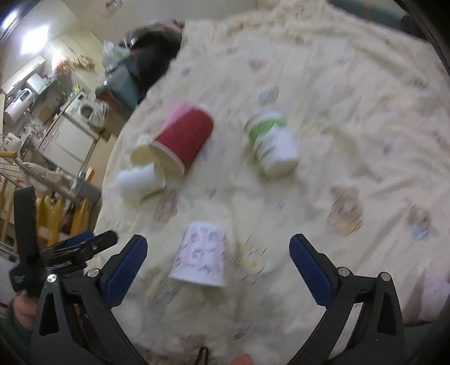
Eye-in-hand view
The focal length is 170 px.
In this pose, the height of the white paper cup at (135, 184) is 68 millimeters.
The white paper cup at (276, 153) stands 64 millimeters high.
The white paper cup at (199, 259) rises 66 millimeters from the bed.
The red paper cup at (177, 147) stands 80 millimeters high.
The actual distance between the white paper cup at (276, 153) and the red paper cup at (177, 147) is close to 163 millimeters.
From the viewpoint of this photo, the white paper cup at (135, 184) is 296 millimeters away.
